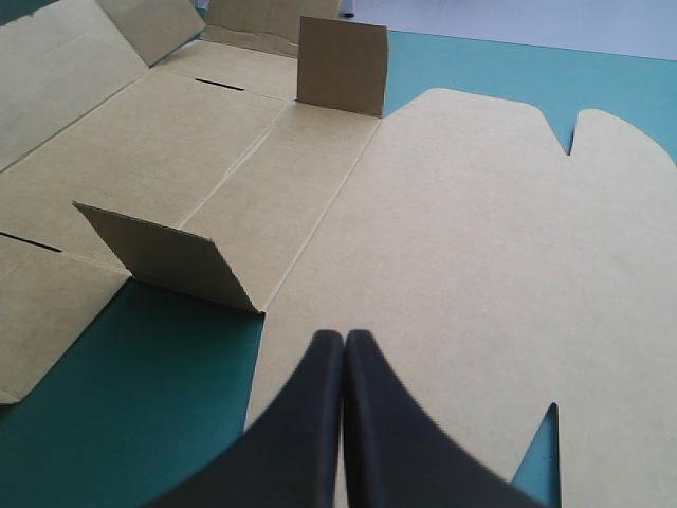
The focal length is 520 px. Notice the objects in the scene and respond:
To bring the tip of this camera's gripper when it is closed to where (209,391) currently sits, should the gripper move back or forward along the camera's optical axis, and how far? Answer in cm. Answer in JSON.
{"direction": "forward", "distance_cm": 17.3}

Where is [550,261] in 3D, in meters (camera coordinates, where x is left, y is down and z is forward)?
(-0.156, 0.024, 0.385)

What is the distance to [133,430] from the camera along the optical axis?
10.91 inches

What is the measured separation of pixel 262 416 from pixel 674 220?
0.442 metres

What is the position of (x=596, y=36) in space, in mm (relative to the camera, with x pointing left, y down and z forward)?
(-345, -258, 705)

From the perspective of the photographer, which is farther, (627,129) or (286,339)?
(627,129)

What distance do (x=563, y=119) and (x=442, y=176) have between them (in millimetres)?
173

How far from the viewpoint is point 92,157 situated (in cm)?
45.2

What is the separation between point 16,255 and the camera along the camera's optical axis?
0.365 metres

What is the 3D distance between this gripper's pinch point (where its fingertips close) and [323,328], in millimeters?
210

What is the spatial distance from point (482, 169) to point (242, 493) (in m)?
0.440

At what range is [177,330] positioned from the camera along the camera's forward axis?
325 mm

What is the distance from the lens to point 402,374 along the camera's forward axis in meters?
0.309

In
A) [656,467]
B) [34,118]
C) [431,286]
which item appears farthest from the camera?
[34,118]

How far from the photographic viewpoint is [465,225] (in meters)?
0.411

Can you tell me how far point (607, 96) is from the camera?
22.80 inches

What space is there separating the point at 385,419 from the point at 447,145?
43.9 cm

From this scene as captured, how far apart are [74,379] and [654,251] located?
403 mm

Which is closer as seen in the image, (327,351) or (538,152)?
(327,351)

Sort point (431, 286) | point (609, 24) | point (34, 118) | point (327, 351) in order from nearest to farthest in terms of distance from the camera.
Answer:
point (327, 351) < point (431, 286) < point (34, 118) < point (609, 24)

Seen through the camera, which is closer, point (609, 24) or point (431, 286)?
point (431, 286)

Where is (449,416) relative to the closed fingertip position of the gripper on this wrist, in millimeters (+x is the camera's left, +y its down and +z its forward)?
(-60, 71, 167)

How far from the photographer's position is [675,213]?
429mm

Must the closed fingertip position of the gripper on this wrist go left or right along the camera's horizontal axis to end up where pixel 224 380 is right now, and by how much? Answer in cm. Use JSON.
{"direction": "left", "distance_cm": 6.6}

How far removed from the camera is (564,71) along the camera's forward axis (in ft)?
2.040

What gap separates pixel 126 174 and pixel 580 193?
1.253 feet

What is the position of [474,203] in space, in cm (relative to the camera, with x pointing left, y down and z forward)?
(-11.3, -2.1, 43.3)
